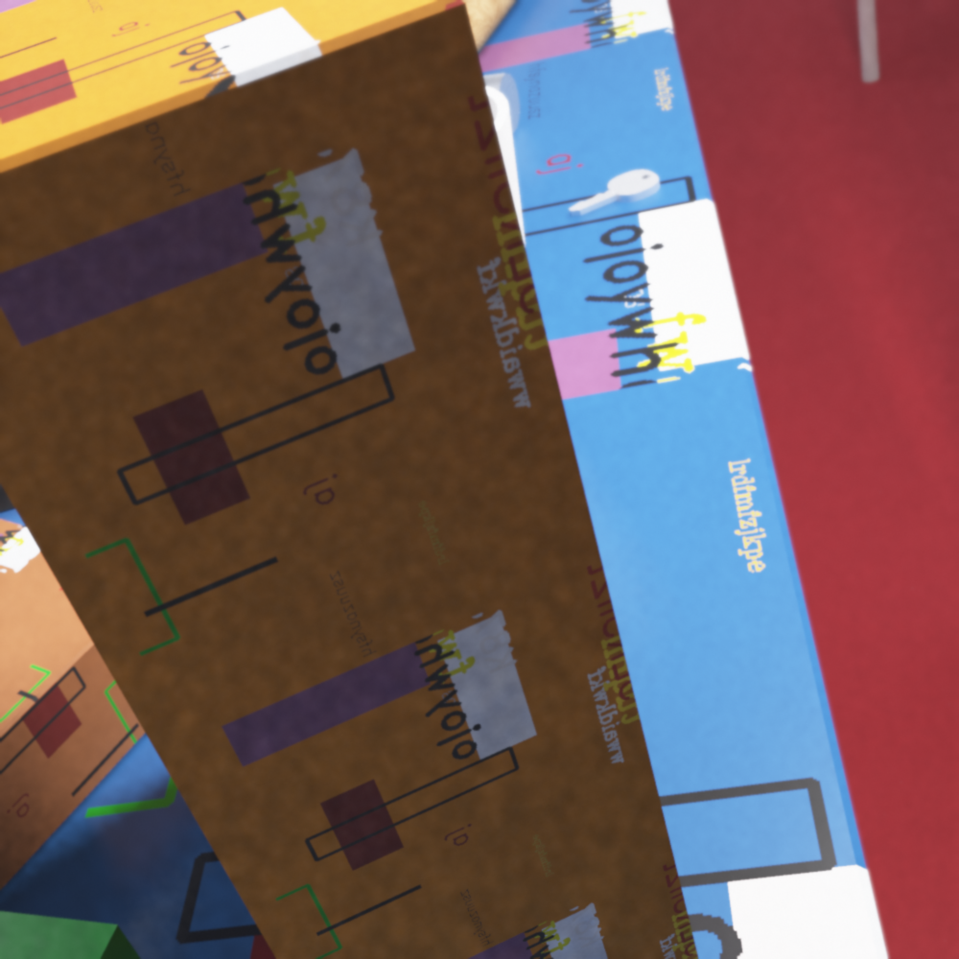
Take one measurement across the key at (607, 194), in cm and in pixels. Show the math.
Physical size ≈ 3.8 cm
Edge pixels: (570, 207), (658, 178)
Size in pixels = √((658 - 570)² + (207 - 178)²) = 93 px
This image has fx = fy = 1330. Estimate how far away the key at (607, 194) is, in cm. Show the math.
Depth = focal length × physical size / size in pixels = 1330 × 3.8 / 93 = 54.3 cm
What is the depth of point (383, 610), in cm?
14.9
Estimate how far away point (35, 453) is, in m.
0.125
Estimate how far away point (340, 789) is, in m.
0.161
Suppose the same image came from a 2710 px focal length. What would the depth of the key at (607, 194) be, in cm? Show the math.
Depth = focal length × physical size / size in pixels = 2710 × 3.8 / 93 = 110.7 cm
